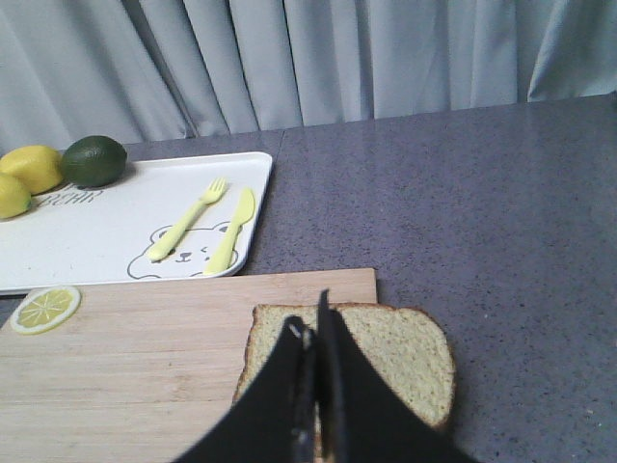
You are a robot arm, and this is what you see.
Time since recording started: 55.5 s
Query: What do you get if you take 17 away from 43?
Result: 26
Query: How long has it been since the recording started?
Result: 55.5 seconds
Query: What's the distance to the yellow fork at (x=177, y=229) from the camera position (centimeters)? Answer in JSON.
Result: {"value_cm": 52.3}
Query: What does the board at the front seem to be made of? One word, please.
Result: Wood
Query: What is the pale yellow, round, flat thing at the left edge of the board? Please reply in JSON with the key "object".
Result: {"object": "lemon slice"}
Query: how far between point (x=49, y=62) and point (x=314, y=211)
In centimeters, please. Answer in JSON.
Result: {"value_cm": 48.2}
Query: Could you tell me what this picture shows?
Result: A dark gripper reaches over a slice of bread on a wooden board, with a white tray of yellow utensils and some fruit-like objects behind it on a dark tabletop.
